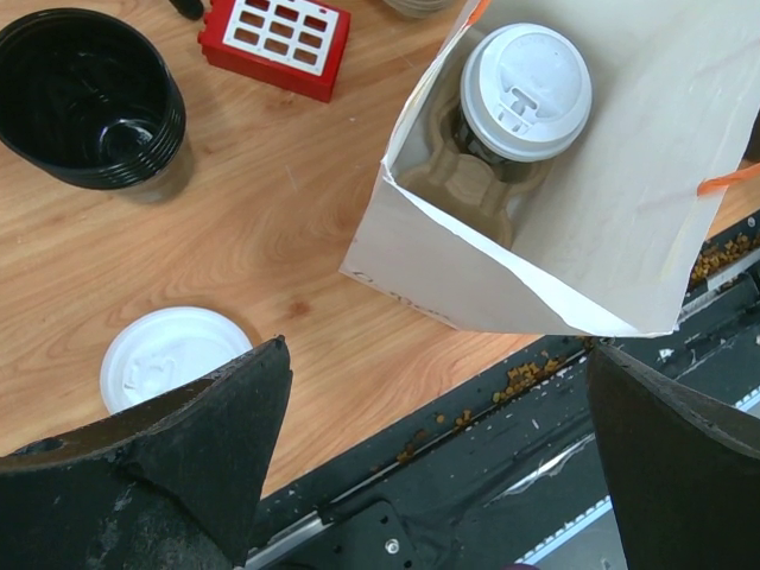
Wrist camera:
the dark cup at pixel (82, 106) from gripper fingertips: 31.4 centimetres
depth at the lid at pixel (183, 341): 35.1 centimetres
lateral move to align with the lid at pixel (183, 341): Left by 17.7 centimetres
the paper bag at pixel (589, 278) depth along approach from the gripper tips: 8.6 centimetres
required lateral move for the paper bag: Right
